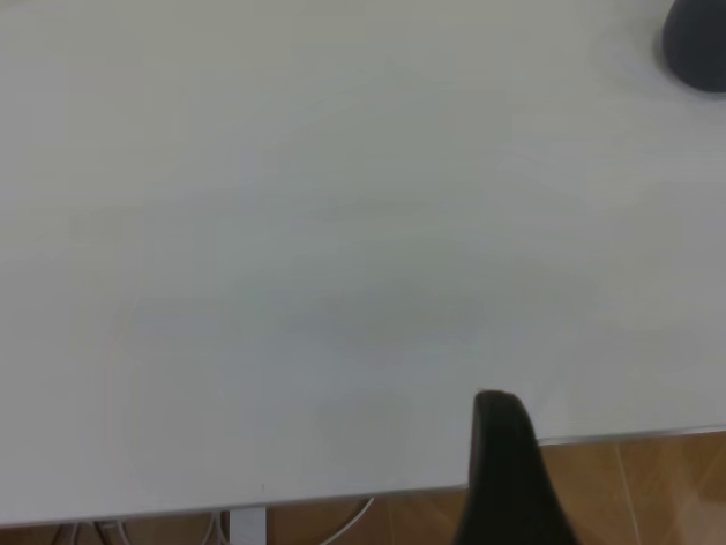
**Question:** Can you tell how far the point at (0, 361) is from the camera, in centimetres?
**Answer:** 48.3 cm

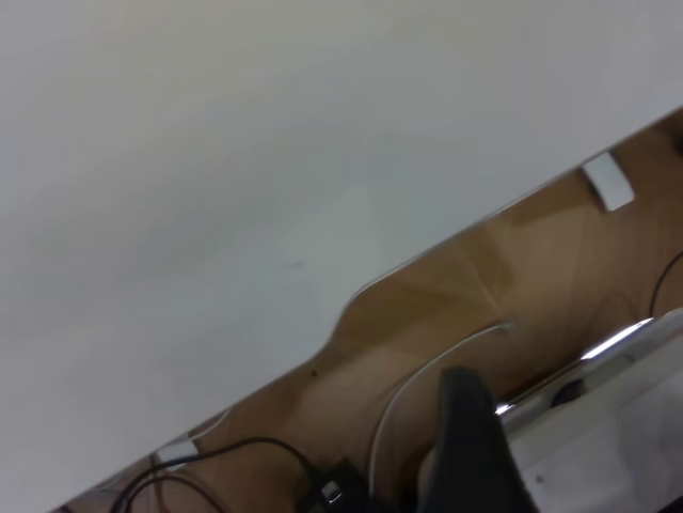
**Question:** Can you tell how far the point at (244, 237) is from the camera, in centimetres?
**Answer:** 44.3 cm

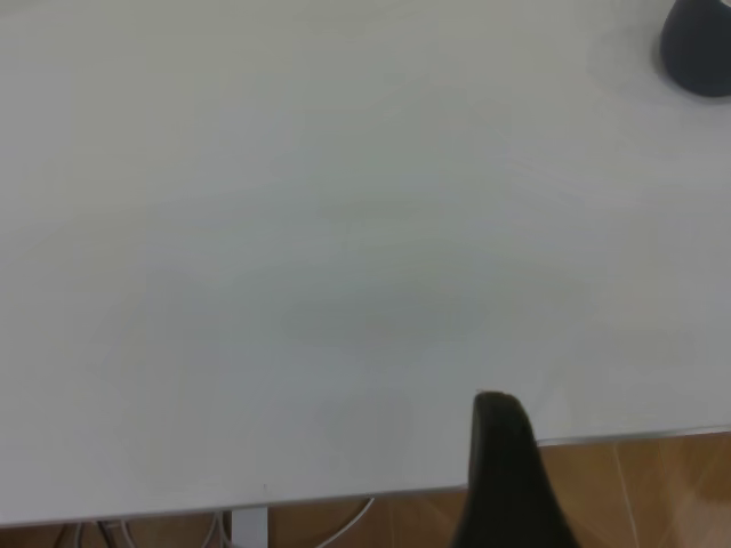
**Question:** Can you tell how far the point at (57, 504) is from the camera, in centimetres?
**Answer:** 43.8 cm

